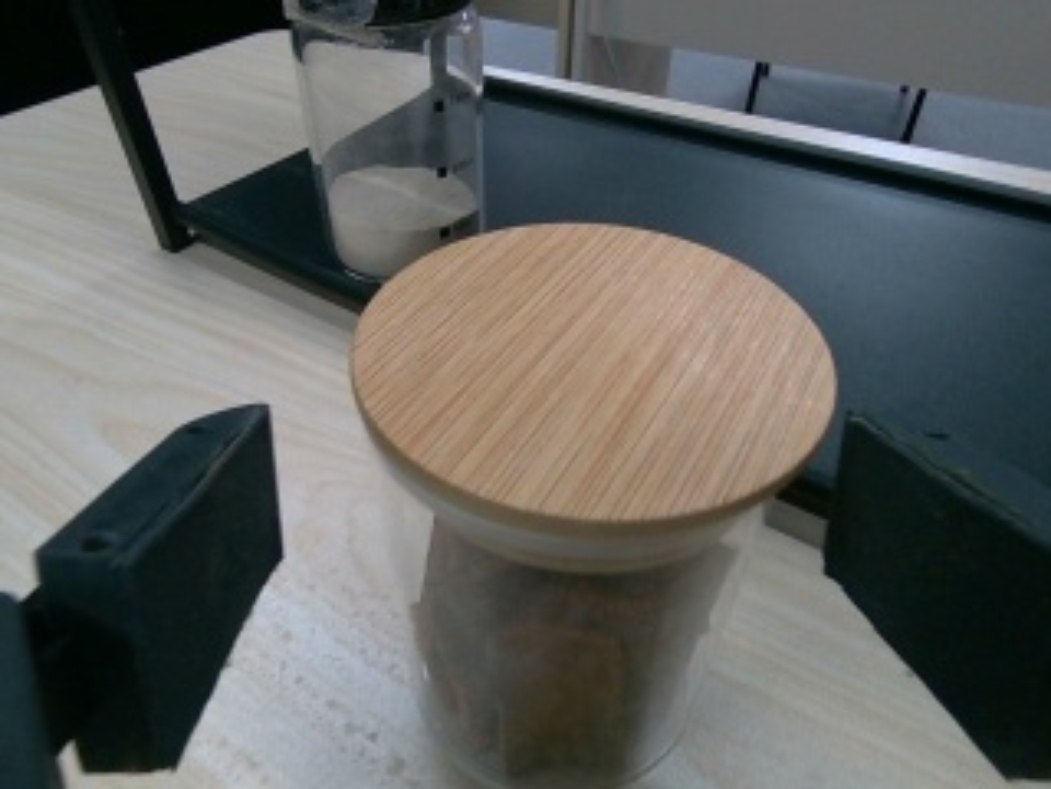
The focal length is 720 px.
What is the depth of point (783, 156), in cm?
32.6
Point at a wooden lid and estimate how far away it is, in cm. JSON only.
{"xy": [596, 369], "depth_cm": 9.7}
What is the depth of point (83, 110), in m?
0.42
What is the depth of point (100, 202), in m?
0.33
